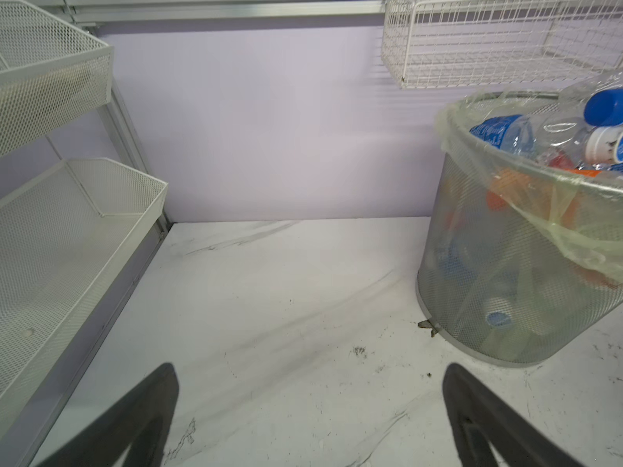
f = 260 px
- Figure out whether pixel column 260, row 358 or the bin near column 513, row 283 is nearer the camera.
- The bin near column 513, row 283
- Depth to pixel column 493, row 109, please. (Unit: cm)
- 35.2 centimetres
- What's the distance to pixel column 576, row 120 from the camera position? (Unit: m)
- 0.256 metres
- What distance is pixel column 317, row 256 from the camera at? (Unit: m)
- 0.547 metres
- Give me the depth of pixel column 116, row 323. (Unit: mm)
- 451 millimetres
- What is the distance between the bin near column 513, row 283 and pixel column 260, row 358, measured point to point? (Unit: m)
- 0.340 metres
